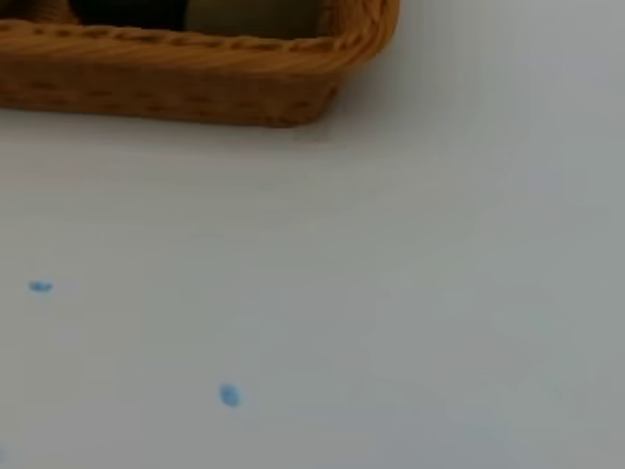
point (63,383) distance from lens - 47.6 cm.
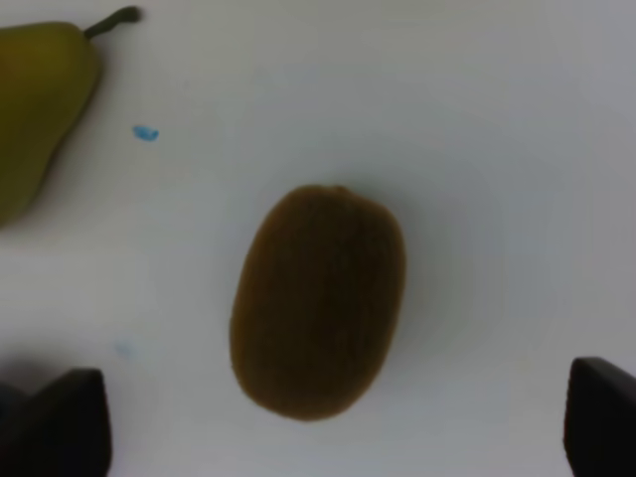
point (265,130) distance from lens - 23.7 cm.
